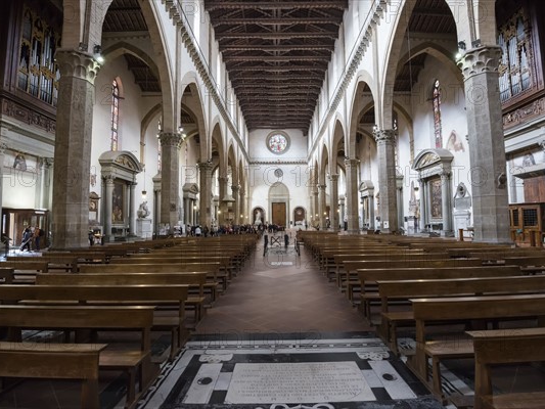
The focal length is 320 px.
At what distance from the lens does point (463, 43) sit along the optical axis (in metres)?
7.18

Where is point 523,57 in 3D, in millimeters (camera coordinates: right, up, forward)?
(9653, 5649, 12079)

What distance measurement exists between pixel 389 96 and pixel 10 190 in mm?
14812

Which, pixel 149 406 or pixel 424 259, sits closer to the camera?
pixel 149 406

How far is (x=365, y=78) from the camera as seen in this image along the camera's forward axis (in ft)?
50.6

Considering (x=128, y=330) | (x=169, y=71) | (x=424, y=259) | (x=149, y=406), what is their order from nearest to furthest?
1. (x=149, y=406)
2. (x=128, y=330)
3. (x=424, y=259)
4. (x=169, y=71)

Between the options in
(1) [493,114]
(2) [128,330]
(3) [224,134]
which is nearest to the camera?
(2) [128,330]

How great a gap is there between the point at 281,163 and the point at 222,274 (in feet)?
111

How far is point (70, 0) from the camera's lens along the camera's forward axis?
7.16 meters

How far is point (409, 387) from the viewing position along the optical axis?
2.22m

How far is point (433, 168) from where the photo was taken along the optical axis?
16522 millimetres

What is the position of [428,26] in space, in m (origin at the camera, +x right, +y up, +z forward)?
(7.19, 8.19, 14.52)

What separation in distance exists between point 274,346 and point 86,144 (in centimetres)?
665

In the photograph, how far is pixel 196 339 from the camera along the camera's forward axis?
322 cm

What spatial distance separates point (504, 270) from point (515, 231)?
10.3 m

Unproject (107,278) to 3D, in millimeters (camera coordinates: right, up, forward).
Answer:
(-1667, -752, 3300)

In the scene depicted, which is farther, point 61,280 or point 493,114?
point 493,114

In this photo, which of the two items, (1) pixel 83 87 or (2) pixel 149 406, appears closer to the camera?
(2) pixel 149 406

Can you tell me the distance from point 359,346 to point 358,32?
17.0 metres

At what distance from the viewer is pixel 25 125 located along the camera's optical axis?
11.7m

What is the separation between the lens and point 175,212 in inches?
516

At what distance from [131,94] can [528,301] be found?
21.5 meters

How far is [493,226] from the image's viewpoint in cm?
684
